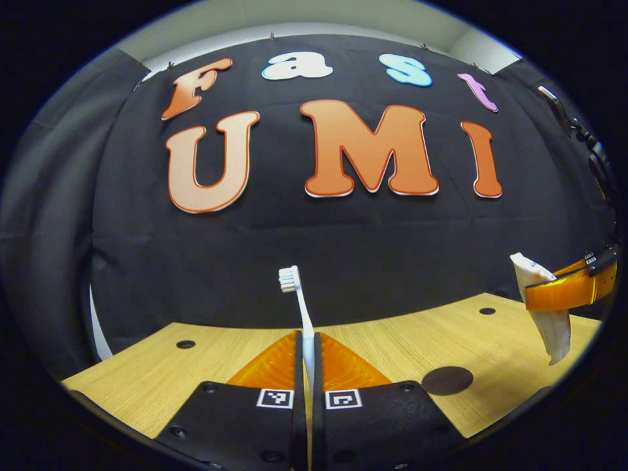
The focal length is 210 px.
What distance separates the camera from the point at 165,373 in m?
0.27

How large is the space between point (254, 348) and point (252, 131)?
0.68 meters

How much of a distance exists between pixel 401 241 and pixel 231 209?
1.593ft

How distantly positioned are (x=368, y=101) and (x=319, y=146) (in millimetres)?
273

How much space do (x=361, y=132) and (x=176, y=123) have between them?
63.5cm

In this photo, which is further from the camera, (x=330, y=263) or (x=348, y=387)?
(x=330, y=263)

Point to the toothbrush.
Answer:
[301,307]

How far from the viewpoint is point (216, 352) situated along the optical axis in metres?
0.40

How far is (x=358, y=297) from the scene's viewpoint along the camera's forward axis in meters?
0.56

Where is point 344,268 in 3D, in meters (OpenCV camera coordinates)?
(0.083, 0.102, 0.557)

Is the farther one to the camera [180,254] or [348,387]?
[180,254]

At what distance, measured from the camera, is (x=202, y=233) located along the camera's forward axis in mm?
545

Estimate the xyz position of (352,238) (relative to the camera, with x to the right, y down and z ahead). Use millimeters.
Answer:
(103, 9, 553)

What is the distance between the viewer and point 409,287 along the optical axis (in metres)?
0.56

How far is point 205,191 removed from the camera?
0.53 m

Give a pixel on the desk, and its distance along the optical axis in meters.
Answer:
(177, 372), 0.282 meters

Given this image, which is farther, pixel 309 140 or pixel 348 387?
pixel 309 140

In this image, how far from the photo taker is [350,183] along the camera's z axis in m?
0.54

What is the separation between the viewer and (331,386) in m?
0.07
